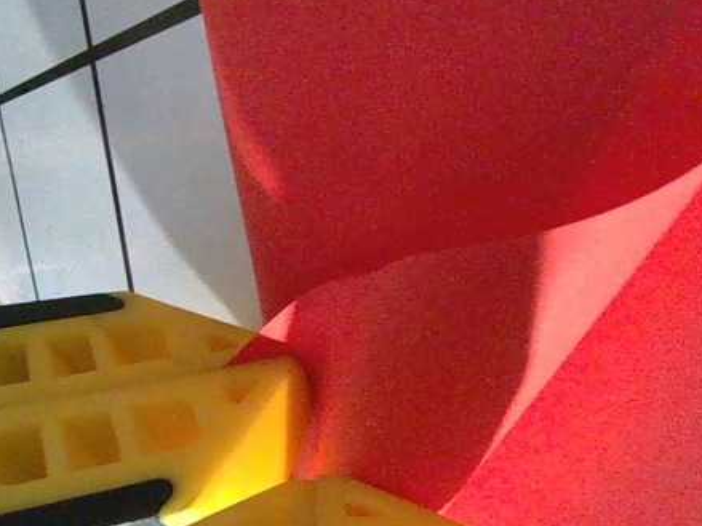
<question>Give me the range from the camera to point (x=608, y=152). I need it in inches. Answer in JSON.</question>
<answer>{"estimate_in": 2.9}</answer>
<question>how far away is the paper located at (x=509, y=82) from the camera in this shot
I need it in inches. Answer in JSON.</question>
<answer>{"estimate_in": 3.2}</answer>
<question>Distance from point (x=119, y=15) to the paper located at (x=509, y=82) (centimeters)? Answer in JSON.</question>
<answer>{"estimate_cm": 11.0}</answer>
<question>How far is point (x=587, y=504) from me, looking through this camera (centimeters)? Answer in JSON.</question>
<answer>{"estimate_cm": 8.4}</answer>
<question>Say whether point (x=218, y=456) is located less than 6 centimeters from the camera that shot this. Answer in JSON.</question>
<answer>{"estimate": false}</answer>
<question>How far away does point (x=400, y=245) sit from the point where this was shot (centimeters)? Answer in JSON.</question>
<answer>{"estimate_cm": 9.9}</answer>
